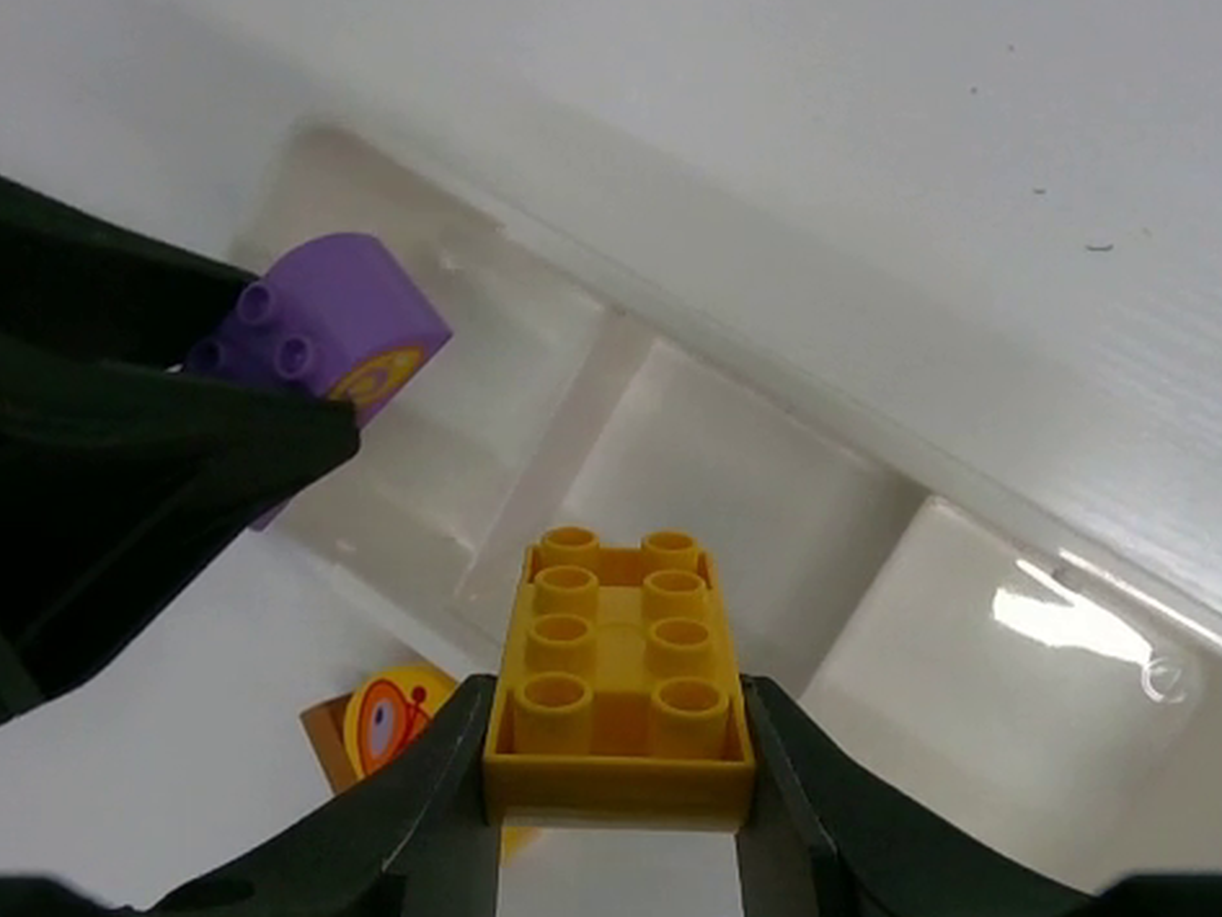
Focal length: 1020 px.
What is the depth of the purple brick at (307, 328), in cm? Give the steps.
Actual size ≈ 3.6 cm
Endpoints: (257, 281), (386, 404)
Size in the image = √((386 − 257)² + (404 − 281)²) = 178 px
Distance from the camera = focal length × actual size ÷ size in the image = 1020 × 3.6 ÷ 178 = 20.6 cm
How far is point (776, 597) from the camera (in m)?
0.272
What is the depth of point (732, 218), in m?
0.273
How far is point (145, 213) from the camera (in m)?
0.330
